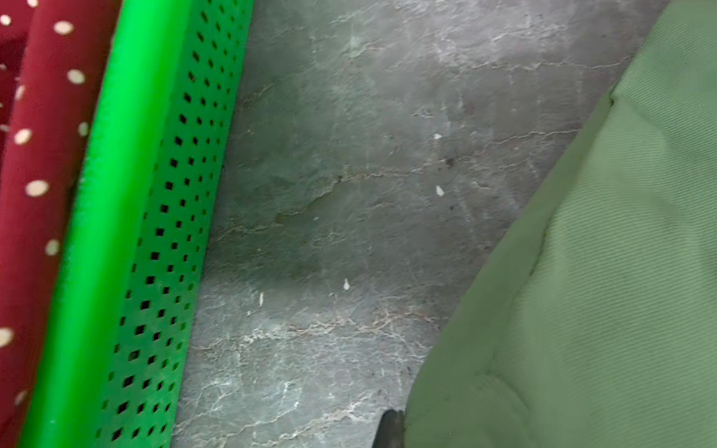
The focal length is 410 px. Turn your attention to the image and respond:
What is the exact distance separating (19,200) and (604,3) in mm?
227

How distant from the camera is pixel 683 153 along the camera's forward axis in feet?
0.515

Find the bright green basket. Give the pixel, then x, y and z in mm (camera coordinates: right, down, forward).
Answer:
[157,237], at (-64, 4, 143)

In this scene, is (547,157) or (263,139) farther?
(263,139)

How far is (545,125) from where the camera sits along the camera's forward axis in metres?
0.177

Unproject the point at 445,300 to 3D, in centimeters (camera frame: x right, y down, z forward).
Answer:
(3.9, 3.1, 17.7)

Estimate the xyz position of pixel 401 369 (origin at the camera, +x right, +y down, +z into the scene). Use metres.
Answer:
(0.020, 0.058, 0.177)

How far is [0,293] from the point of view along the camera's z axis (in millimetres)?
94

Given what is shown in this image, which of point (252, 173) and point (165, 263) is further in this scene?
point (252, 173)

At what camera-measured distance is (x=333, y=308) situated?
18.7 centimetres

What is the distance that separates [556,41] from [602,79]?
27mm

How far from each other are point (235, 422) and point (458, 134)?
0.510 feet

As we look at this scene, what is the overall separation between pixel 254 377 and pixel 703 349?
182 mm

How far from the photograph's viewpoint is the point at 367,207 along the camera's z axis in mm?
190

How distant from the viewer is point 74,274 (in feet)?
0.331

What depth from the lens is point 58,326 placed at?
0.100 metres

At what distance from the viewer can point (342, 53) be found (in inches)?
8.01
